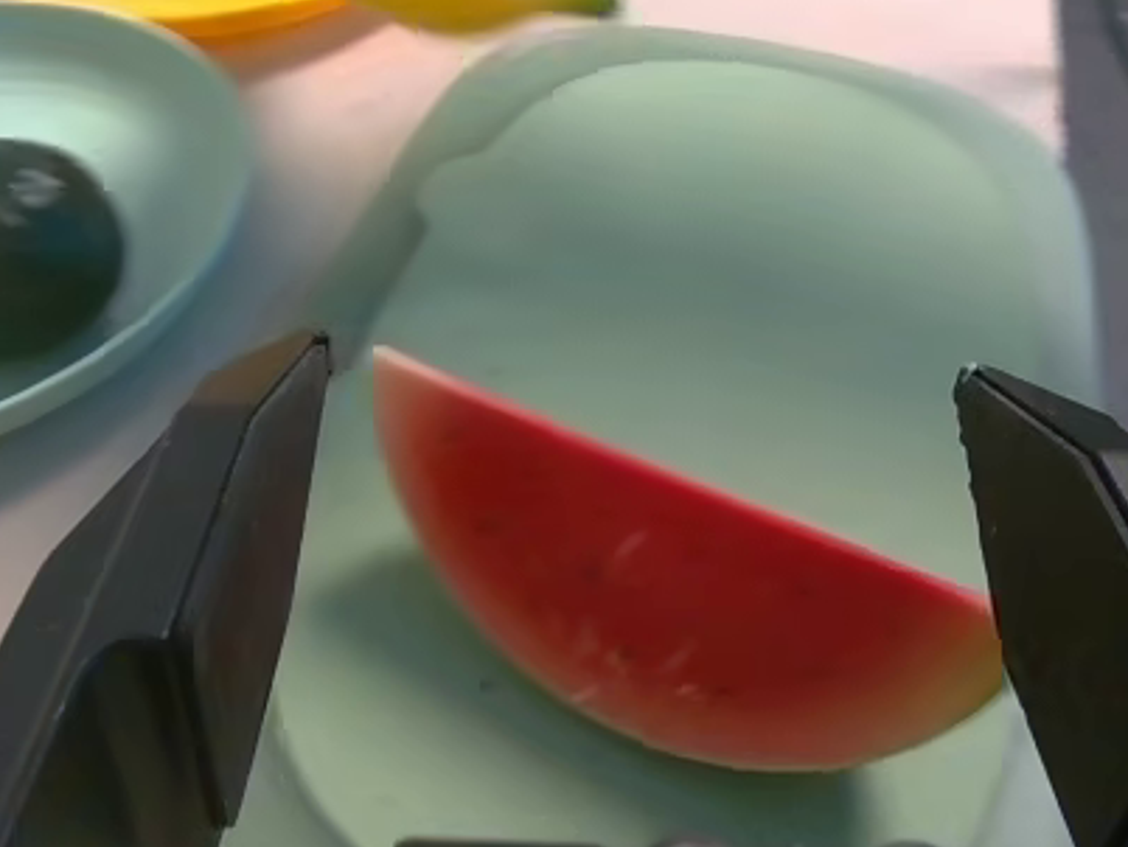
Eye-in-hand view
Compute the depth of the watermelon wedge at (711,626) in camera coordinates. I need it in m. 0.181 meters.
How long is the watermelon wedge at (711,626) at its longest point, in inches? 3.9 inches.
